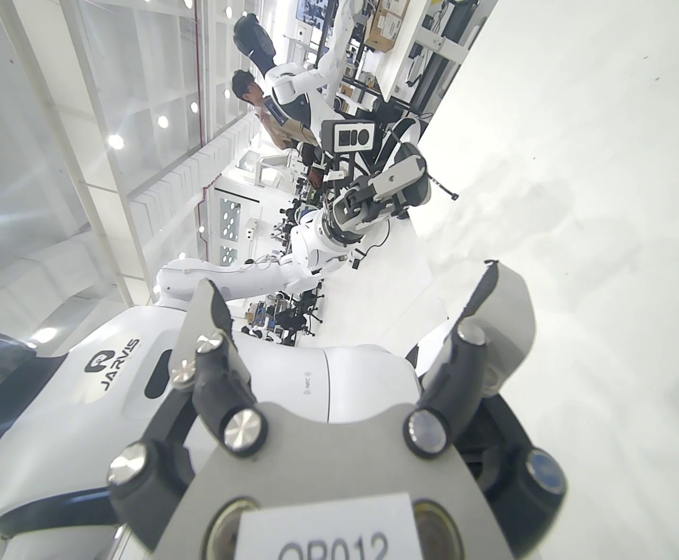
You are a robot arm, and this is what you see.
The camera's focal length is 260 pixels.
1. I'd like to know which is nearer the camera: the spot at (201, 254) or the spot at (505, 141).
spot at (505, 141)
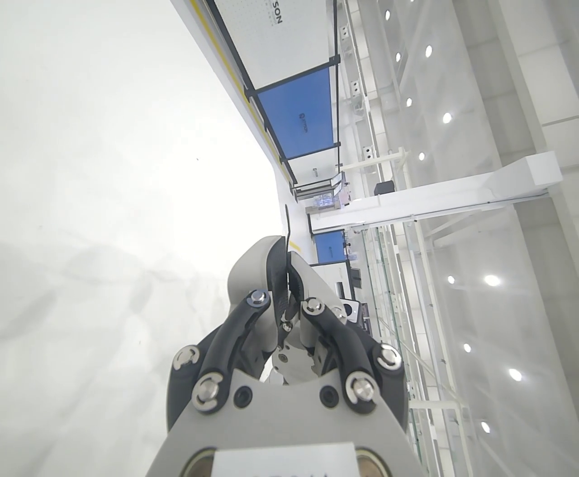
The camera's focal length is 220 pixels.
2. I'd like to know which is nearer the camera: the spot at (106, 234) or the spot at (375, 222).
spot at (106, 234)
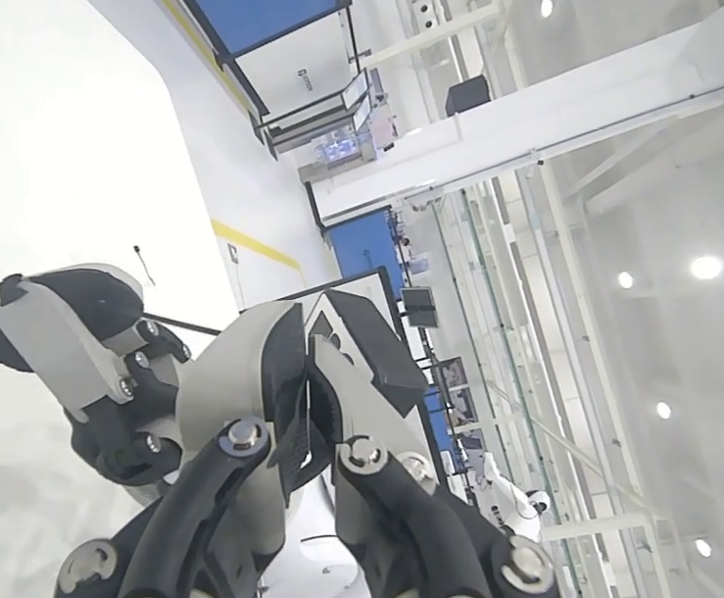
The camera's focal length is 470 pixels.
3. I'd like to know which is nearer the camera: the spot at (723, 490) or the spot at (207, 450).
spot at (207, 450)
